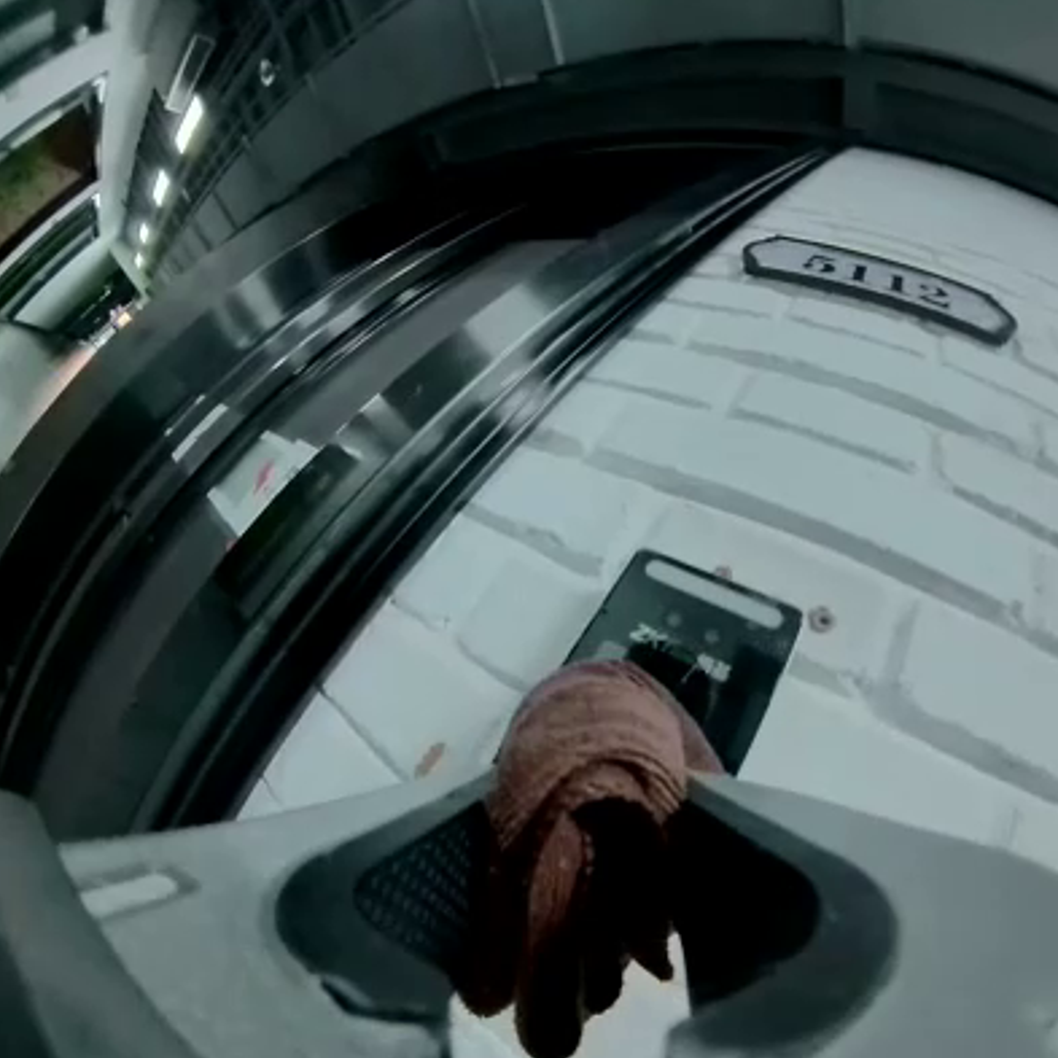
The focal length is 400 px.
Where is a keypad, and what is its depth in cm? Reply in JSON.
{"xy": [717, 625], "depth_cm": 14.4}
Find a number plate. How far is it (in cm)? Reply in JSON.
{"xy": [878, 286], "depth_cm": 27.9}
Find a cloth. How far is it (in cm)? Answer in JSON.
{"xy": [582, 779], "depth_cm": 7.5}
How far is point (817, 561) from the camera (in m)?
0.175
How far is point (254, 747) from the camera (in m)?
0.164
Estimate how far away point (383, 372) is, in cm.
74.7
